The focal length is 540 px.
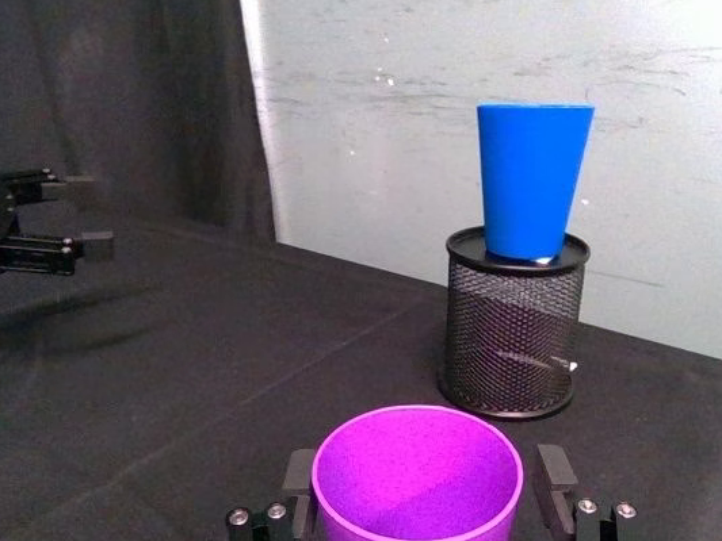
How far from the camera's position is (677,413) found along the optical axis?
0.31 m

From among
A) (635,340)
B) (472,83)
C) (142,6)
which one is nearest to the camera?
(635,340)

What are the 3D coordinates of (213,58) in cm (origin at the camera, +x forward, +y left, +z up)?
(94.1, 25.3, 36.3)

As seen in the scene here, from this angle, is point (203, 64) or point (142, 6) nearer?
point (142, 6)

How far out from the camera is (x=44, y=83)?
0.78m

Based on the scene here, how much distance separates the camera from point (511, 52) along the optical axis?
0.69m

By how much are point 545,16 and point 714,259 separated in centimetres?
35.5

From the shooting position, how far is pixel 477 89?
74.1 cm

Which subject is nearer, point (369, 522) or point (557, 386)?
point (369, 522)

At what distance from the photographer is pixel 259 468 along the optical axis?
10.99 inches

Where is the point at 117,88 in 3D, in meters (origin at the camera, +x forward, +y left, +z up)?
(0.847, 0.374, 0.280)

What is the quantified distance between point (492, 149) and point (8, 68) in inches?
29.45

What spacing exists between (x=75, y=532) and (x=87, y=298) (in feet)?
1.02

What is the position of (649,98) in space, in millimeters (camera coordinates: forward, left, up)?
(597, -329, 197)

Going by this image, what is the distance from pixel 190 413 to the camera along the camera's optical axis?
1.083 feet

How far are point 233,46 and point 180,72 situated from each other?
0.11 meters

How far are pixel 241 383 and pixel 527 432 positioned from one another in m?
0.19

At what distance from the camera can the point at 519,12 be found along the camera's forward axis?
0.67 meters

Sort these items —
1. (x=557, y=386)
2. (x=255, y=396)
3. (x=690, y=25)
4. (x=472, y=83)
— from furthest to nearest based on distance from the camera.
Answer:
(x=472, y=83)
(x=690, y=25)
(x=255, y=396)
(x=557, y=386)

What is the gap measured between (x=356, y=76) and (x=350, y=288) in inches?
19.35

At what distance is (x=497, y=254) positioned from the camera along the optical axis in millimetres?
309

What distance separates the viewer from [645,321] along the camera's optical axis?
66.6 centimetres

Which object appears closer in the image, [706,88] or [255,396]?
[255,396]
